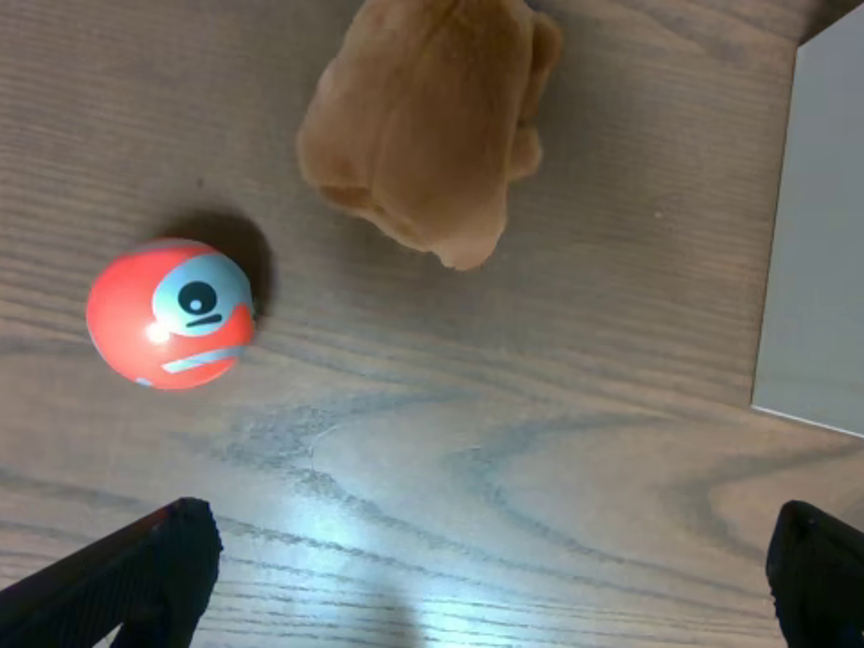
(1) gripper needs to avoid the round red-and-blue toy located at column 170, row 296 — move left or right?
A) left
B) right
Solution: B
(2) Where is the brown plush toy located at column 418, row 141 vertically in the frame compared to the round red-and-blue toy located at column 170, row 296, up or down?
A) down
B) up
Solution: B
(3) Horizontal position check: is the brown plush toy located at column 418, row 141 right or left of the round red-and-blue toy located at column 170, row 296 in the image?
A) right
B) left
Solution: A
